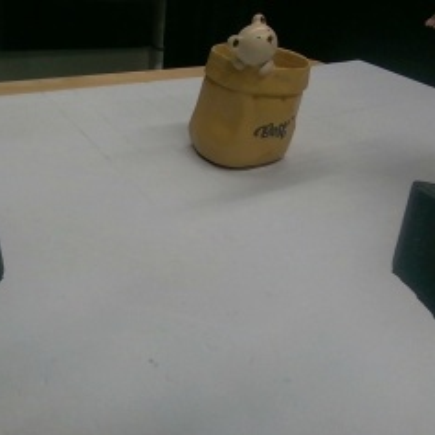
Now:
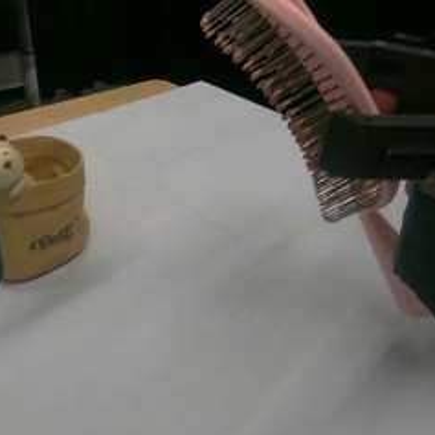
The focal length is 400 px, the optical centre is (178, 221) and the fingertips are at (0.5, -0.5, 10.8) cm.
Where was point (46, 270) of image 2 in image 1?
[256, 164]
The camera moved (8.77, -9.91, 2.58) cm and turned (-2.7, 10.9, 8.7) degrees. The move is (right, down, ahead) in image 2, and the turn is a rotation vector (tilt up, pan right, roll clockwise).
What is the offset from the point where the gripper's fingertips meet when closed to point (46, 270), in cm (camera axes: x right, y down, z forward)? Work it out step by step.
In image 1: (256, 164)
Lens distortion: small
Corrected for the turn = (256, 164) rotated by (2.7, -10.9, -8.7) degrees = (169, 140)
Shift in y = 140 − 270 = -130 px
Pixels from centre = 140 − 221 = -81 px
Depth = (focal length × move down − pixels from centre × move ahead) ÷ shift = (400 × (-9.91) − (-81) × 2.58) ÷ (-130) = (-3964 − (-208.98)) ÷ (-130) = -3755.02 ÷ (-130) = 28.9 cm
Right of the camera = (x − centre x) × depth ÷ focal length = (46 − 178) × 28.9 ÷ 400 = -9.5 cm
Down from the camera = (y − centre y) × depth ÷ focal length = (270 − 221) × 28.9 ÷ 400 = 3.5 cm
Offset = (right, down, depth) − fingertips = (-9.5, 3.5, 28.9) − (0.5, -0.5, 10.8) = (-10.0, 4.0, 18.1) cm
If I closed now, would that point be between the fingertips? no
